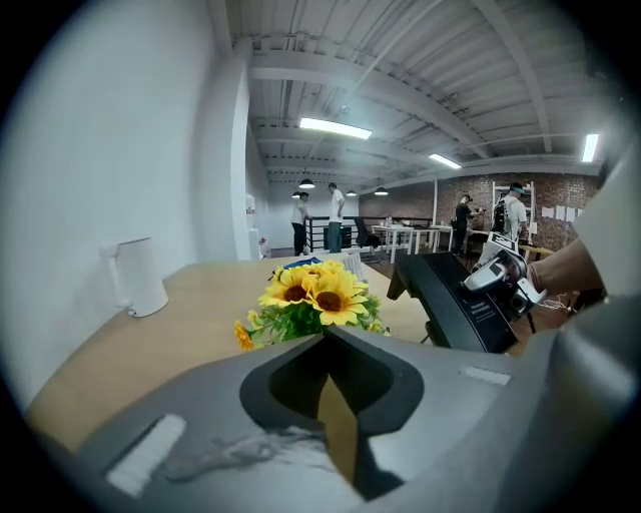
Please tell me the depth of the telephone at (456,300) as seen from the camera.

162 mm.

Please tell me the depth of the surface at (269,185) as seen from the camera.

4770 mm.

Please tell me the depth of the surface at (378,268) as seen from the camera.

2767 mm.

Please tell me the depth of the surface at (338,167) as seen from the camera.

4773 mm.

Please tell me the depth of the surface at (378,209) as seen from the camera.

5639 mm.

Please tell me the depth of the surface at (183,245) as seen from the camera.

713 mm.

